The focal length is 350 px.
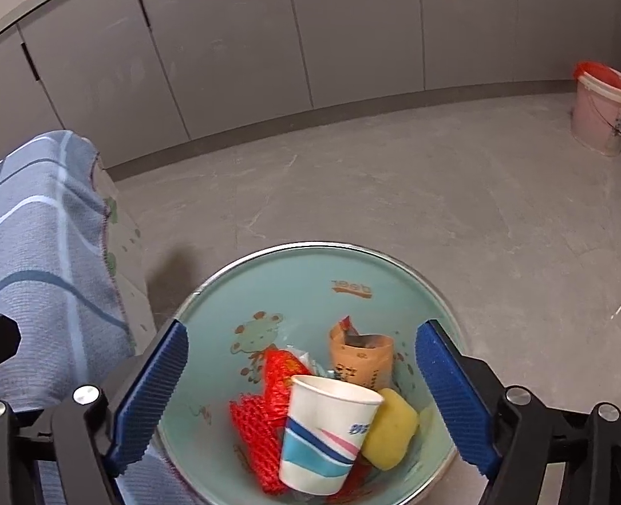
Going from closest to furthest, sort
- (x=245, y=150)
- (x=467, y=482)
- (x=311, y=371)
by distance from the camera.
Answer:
(x=311, y=371) < (x=467, y=482) < (x=245, y=150)

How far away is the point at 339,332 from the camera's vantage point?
324 mm

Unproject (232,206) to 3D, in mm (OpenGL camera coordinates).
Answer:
(-218, 129, -971)

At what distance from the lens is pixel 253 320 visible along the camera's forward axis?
32.9cm

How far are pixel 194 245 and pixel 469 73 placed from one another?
1.084m

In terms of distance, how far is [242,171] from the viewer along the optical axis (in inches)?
42.00

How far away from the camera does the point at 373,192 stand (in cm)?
91.5

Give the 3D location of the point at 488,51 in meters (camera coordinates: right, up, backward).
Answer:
(0.645, 0.704, -0.996)

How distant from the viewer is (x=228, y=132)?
1.112 meters

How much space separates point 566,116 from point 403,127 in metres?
0.706

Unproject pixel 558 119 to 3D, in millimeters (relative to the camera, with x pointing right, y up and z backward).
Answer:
(949, 486, -1030)

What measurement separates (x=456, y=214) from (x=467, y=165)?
213mm

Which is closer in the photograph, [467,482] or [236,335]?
[236,335]

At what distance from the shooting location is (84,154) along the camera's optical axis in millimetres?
446

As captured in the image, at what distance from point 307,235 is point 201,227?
0.299 m

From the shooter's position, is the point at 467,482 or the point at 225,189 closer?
the point at 467,482

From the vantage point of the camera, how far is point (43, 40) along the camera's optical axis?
70.6 centimetres

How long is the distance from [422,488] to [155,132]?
1.185 m

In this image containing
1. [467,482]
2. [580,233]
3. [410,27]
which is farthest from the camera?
[410,27]

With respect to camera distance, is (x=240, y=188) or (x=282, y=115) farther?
(x=282, y=115)

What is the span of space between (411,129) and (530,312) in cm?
71.7

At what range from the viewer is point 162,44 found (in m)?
0.844

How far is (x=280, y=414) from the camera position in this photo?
0.282 metres
